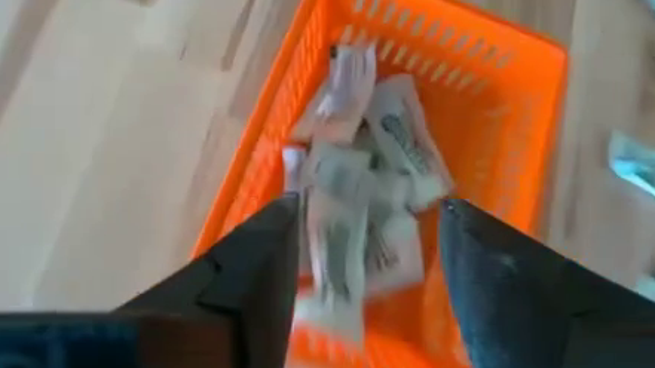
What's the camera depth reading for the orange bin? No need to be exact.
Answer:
The camera is 9 in from the orange bin.
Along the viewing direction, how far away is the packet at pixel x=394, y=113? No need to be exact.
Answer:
9 in or so.
